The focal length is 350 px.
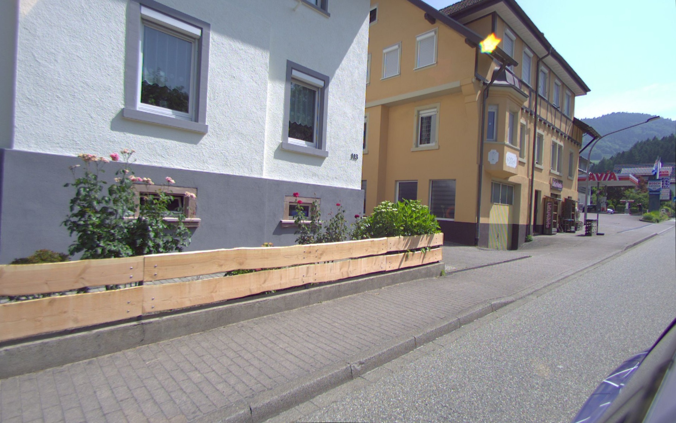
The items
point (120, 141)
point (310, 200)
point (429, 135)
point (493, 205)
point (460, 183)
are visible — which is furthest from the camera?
point (429, 135)

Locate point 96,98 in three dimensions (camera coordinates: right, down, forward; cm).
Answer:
(-333, -147, 492)

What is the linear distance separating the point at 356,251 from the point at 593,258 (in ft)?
29.4

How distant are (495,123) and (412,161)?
3.40 meters

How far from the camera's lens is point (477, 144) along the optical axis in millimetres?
12852

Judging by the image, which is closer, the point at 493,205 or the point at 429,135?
the point at 493,205

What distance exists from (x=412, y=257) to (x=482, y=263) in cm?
326

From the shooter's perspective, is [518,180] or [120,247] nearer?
[120,247]

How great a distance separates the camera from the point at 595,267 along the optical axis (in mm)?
9136

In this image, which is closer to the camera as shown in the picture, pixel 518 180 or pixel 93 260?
pixel 93 260

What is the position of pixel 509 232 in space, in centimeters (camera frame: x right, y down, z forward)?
(790, 105, 1564)

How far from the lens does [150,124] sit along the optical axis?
17.7 ft

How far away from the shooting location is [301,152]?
7.57 metres

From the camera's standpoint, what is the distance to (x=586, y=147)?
2278 centimetres

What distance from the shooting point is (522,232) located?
52.3ft

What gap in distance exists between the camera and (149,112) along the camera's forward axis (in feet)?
17.4

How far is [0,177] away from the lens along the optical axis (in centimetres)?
430

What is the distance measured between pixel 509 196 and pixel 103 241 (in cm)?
1635

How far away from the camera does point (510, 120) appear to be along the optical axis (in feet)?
45.4

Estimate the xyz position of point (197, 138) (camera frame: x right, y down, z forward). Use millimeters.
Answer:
(-2299, -1125, 5898)

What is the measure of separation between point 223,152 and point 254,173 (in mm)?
696

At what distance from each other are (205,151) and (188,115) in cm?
65

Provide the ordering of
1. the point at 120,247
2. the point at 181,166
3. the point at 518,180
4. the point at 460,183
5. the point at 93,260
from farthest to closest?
the point at 518,180 → the point at 460,183 → the point at 181,166 → the point at 120,247 → the point at 93,260
